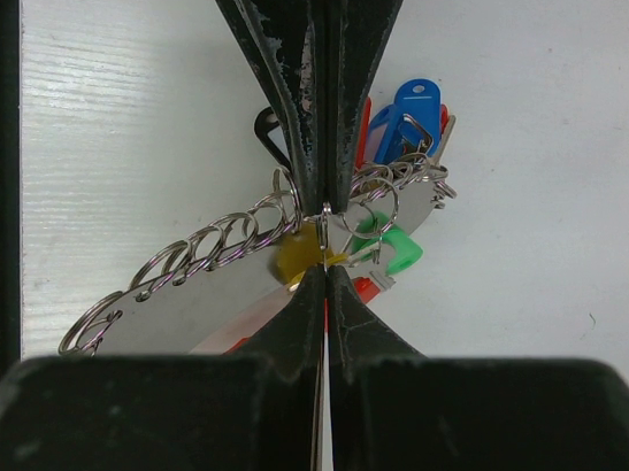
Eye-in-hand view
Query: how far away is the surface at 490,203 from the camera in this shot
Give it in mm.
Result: About 245 millimeters.
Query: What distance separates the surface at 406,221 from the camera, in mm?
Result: Estimated at 192 millimeters.
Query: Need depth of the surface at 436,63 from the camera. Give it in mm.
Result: 231 millimeters, roughly.
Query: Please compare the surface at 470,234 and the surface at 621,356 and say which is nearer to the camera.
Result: Pretty sure it's the surface at 470,234.
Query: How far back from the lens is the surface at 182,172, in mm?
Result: Looks like 195 millimeters.
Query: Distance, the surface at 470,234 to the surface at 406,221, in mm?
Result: About 69 millimeters, straight-line.
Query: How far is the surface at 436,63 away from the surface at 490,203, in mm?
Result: About 82 millimeters, straight-line.
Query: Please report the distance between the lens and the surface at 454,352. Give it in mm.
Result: It's 243 millimeters away.
